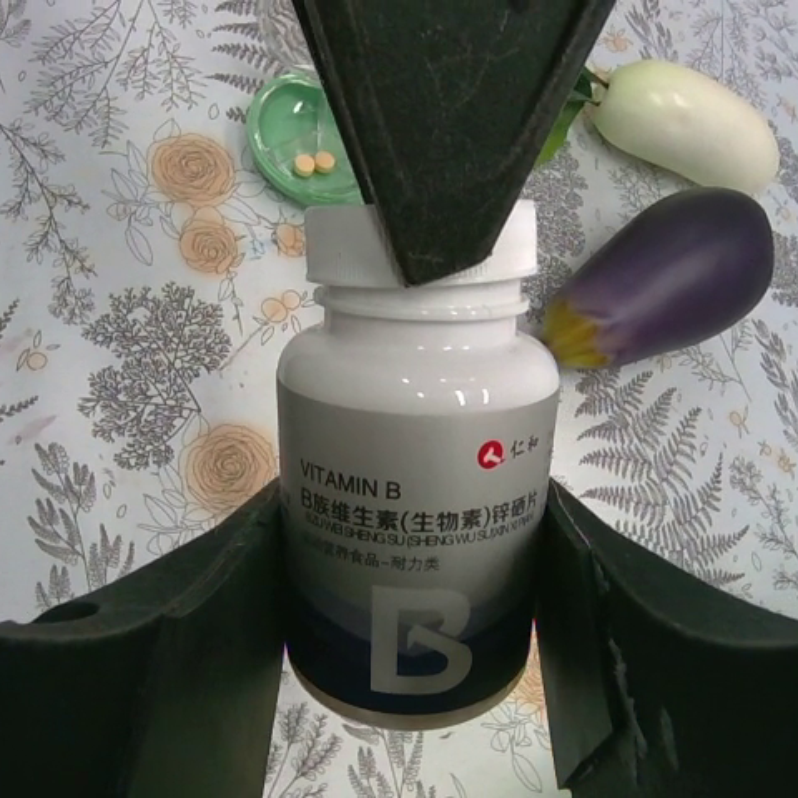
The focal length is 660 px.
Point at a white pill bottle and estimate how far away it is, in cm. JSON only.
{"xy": [418, 399], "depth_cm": 9.7}
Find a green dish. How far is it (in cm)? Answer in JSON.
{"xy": [290, 117], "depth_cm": 32.8}
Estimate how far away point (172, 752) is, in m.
0.07
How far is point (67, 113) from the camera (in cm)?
29.8
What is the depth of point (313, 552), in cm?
11.1
